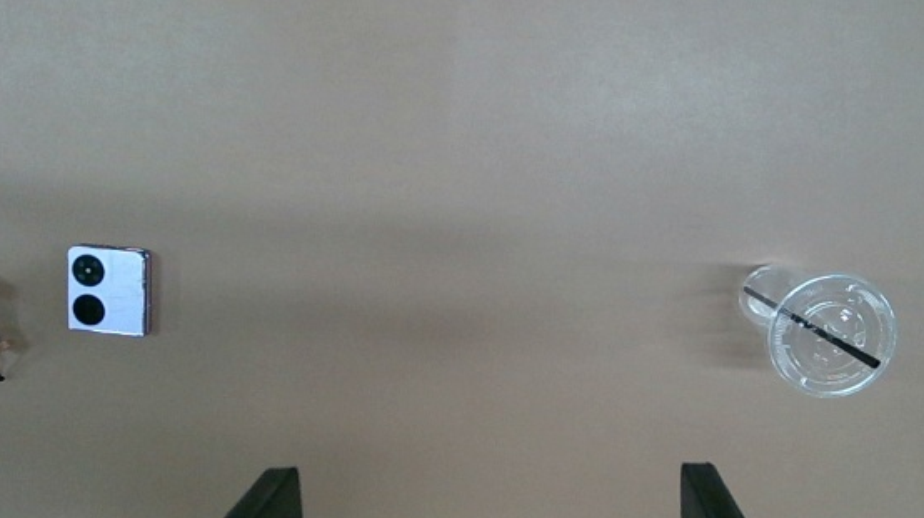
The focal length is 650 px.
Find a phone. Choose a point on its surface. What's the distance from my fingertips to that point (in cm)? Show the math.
Where the fingertips would meet: at (491, 475), depth ≈ 16.4 cm
Phone: at (110, 288), depth ≈ 62.2 cm
Forward = object depth − fingertip depth = 62.2 − 16.4 = 45.8 cm
Right of the fingertips ≈ -40.1 cm
Down from the fingertips ≈ -1.3 cm
Straight-line distance = √(forward² + right² + down²) = √(45.8² + (-40.1)² + (-1.3)²) = 60.9 cm
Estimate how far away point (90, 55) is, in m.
0.605
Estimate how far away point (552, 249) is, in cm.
62.7
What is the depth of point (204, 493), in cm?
67.0
